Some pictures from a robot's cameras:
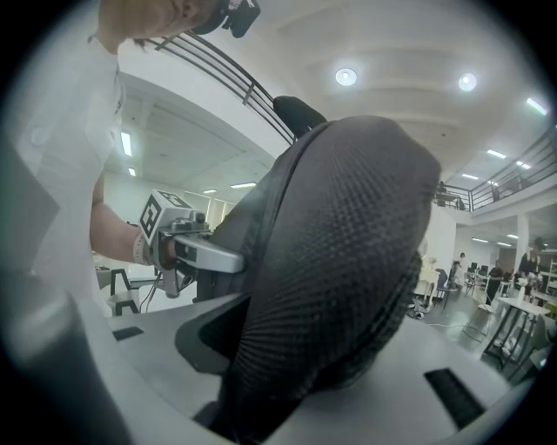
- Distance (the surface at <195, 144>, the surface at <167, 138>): 56cm
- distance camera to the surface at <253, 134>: 158cm
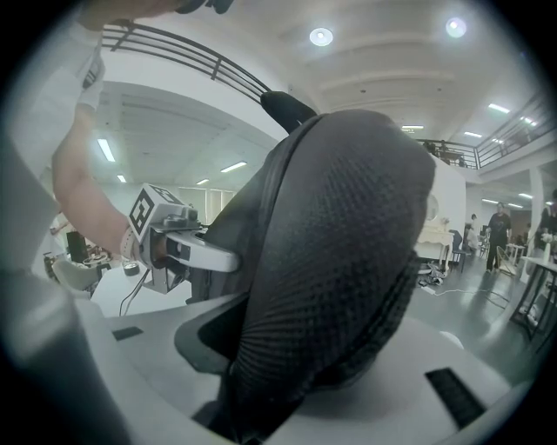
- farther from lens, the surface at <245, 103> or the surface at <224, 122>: the surface at <224, 122>
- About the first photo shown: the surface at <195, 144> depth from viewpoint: 195cm
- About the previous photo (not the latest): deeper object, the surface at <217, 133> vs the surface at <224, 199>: the surface at <224, 199>
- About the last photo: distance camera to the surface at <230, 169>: 339cm
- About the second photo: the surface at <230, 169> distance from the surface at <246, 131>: 181cm
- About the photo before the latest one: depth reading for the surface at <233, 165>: 273cm
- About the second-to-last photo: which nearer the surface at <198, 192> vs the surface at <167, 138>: the surface at <167, 138>
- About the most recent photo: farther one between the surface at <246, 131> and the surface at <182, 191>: the surface at <182, 191>
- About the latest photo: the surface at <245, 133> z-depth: 188cm
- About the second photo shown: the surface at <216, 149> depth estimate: 248cm
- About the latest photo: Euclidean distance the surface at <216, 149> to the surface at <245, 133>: 103cm
